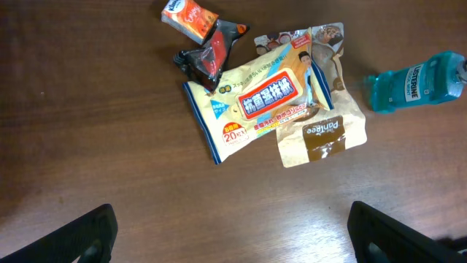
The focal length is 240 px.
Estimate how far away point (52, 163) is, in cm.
33.5
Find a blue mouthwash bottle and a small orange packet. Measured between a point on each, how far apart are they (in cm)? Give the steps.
Blue mouthwash bottle: at (428, 83), depth ≈ 35.0 cm
Small orange packet: at (192, 19), depth ≈ 35.9 cm
Gap across the image ≈ 36.8 cm
Depth gap = 35.9 − 35.0 = 0.9 cm
Total distance = √(gap across the image² + depth gap²) = √(36.8² + 0.9²) = 36.8 cm
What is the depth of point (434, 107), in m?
0.483
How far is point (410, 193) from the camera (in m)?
0.457
